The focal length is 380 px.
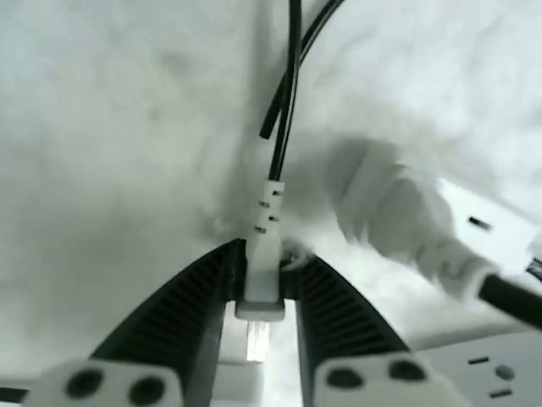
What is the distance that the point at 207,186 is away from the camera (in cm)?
11.9

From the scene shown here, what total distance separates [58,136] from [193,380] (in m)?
0.082

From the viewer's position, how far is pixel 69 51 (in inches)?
4.25

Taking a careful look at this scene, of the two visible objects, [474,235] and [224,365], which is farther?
[224,365]

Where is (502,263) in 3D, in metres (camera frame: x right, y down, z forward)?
(0.064, 0.017, 0.109)

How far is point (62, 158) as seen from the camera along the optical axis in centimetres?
11.6

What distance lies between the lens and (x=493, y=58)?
0.362 feet

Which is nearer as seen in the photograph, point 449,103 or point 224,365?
point 449,103

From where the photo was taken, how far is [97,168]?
0.117 metres

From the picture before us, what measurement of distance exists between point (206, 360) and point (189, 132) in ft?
0.210

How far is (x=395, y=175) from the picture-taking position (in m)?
0.094

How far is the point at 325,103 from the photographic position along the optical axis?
0.372 ft

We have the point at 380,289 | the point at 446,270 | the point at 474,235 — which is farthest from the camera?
the point at 380,289

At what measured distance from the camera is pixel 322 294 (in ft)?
0.349

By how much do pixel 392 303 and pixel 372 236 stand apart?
1.75 inches

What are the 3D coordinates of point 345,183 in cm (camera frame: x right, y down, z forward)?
(2.1, -0.6, 12.0)

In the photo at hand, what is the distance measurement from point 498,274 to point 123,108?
10.3 cm

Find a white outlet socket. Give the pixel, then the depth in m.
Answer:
(496, 365), 0.117 m

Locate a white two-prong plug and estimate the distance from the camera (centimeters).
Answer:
(262, 272), 11.4 centimeters
